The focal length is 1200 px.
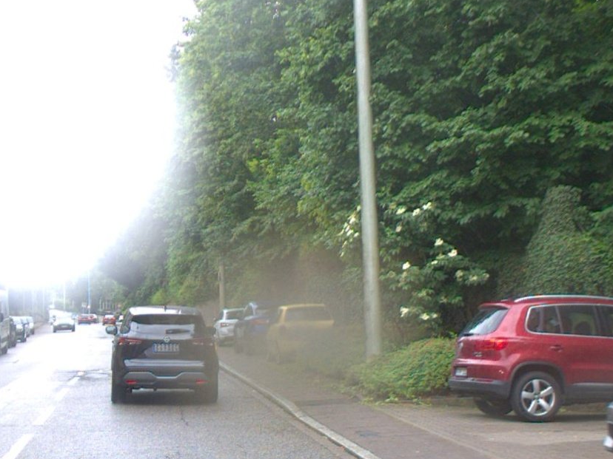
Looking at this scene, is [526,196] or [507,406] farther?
[526,196]

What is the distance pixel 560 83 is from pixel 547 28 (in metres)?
1.32

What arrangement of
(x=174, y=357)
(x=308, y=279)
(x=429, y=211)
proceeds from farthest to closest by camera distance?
(x=308, y=279)
(x=429, y=211)
(x=174, y=357)

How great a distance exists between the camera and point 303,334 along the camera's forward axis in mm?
30539

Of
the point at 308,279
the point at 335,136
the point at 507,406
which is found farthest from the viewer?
the point at 308,279

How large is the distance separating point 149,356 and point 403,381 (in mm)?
4153

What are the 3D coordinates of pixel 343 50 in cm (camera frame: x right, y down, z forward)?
(67, -319, 2263)

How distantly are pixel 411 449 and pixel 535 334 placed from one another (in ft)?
12.0

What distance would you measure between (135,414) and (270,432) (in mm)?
3444

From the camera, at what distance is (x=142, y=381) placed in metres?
19.2

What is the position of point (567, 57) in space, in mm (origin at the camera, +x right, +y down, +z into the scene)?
(4522, -2848, 21234)

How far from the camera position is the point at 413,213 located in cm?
2250

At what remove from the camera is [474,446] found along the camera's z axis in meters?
13.5

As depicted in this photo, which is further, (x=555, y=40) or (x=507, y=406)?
(x=555, y=40)

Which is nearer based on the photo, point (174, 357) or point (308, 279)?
point (174, 357)

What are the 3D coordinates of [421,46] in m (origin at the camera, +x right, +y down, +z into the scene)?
(2.20, -3.33, 23.34)

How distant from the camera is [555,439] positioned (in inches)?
554

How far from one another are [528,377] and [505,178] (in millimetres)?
5341

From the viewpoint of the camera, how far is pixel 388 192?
21.6 m

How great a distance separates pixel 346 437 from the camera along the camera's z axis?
14.9 meters

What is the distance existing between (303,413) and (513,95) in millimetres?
6573

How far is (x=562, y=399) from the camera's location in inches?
645

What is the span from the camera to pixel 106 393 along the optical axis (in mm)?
22607
